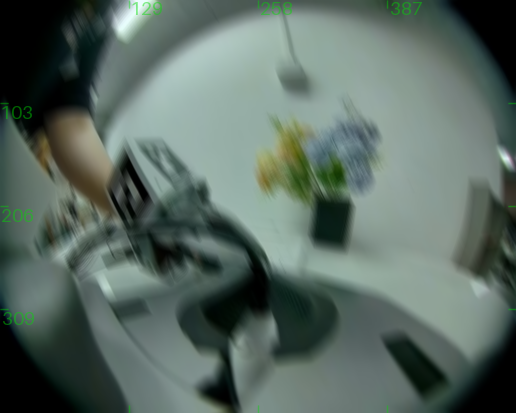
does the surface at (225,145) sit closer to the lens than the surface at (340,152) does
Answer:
no
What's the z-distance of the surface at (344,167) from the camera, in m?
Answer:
Close to 0.157 m.
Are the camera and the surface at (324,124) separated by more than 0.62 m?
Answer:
no
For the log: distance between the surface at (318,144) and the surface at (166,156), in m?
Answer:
I get 0.222 m.
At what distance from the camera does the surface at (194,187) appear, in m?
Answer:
Its depth is about 0.129 m.
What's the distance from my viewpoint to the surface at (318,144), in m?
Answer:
Roughly 0.182 m.
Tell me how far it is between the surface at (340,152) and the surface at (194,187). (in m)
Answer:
About 0.201 m, straight-line.
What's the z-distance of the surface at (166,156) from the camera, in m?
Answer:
Somewhere near 0.108 m.
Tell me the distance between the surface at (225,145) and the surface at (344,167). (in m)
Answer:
Roughly 0.445 m.
